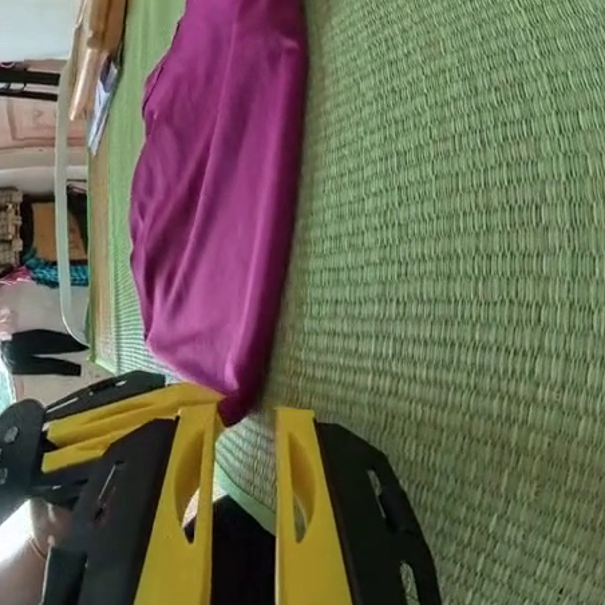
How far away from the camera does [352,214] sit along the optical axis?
17.0 cm

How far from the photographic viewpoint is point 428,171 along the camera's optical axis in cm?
13.9

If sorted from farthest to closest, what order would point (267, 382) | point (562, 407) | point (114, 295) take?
point (114, 295) > point (267, 382) > point (562, 407)

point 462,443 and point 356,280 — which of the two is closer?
point 462,443

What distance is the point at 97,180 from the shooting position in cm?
86.8

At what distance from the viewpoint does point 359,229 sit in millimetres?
166

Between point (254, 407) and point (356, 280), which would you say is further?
point (254, 407)

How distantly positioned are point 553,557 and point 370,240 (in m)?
0.134

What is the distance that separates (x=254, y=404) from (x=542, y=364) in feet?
0.524

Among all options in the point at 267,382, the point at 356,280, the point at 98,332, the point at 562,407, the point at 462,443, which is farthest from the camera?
the point at 98,332

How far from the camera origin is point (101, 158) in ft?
2.733

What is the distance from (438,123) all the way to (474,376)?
0.093m

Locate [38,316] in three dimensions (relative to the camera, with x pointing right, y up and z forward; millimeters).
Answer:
(-2162, 14, 2633)

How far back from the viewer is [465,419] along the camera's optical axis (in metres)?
0.119

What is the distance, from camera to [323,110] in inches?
7.41

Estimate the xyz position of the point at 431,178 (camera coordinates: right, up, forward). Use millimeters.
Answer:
(48, 47, 138)

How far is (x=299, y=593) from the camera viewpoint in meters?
0.055

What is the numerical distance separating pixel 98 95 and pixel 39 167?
1.606 m

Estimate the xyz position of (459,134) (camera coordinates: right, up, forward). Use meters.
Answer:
(0.057, 0.063, 0.129)

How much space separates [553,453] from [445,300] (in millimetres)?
61

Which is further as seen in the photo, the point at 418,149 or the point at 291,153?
the point at 291,153

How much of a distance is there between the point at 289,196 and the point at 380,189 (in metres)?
0.060

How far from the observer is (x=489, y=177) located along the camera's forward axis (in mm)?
120
